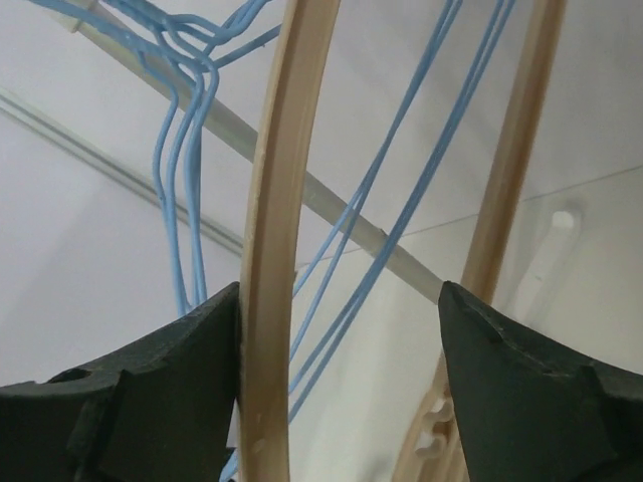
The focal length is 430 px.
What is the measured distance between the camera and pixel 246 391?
0.116 m

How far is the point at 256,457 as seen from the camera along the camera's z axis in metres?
0.117

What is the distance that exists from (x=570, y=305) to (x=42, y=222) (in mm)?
850

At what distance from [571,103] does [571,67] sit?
4.7cm

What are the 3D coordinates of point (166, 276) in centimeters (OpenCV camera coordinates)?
(-31.7, 7.3, 91.1)

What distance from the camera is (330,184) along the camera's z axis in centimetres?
72.0

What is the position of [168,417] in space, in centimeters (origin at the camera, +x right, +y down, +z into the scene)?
(-2.9, 3.3, 8.4)

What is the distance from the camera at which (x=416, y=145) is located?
1.902 feet

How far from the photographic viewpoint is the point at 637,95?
0.421 meters

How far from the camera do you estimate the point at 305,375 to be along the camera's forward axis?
2.577ft

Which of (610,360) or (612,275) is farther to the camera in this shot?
(612,275)

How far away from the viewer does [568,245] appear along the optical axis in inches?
19.79

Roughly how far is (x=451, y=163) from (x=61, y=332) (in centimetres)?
71.6

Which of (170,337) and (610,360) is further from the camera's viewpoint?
(610,360)

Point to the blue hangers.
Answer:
[182,151]

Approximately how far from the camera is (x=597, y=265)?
0.473 m

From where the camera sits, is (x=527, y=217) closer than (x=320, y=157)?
Yes

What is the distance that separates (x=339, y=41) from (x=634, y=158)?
37.1cm
